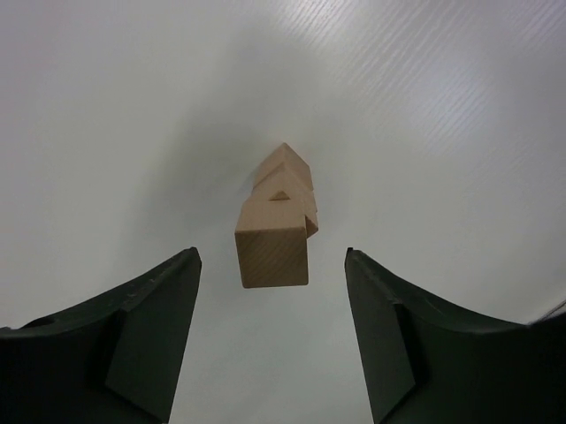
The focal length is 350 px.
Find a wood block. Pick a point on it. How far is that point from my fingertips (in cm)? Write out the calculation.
Where the fingertips would meet: at (270, 255), depth ≈ 14.9 cm
Wood block: at (271, 227), depth ≈ 15.1 cm
Forward = object depth - fingertip depth = 15.1 - 14.9 = 0.2 cm
Right of the fingertips ≈ 0.0 cm
Down from the fingertips ≈ -1.2 cm
Total distance = √(forward² + right² + down²) = √(0.2² + 0.0² + (-1.2)²) = 1.2 cm
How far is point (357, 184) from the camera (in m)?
0.29
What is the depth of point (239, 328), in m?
0.36
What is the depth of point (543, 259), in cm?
32.3
